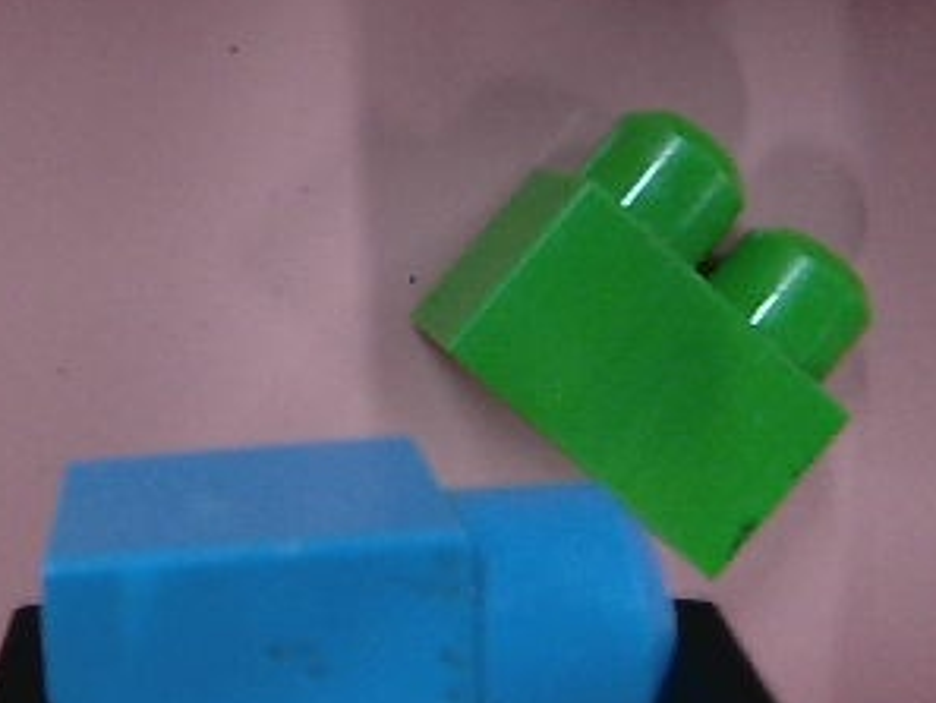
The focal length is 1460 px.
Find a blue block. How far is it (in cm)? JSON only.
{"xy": [253, 613], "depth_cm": 12.7}
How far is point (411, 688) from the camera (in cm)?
12.8
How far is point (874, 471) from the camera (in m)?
0.292
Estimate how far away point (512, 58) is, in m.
0.280
